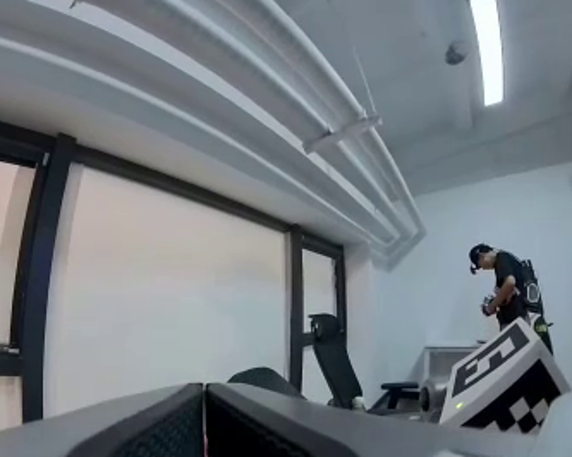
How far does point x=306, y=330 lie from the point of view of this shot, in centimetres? 207.3 centimetres.
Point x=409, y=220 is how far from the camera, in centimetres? 302.9 centimetres.
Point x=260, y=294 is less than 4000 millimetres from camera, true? Yes.
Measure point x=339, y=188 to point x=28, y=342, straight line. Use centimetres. 212.9 centimetres.
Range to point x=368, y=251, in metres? 2.807 metres.
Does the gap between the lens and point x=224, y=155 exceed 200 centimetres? No.
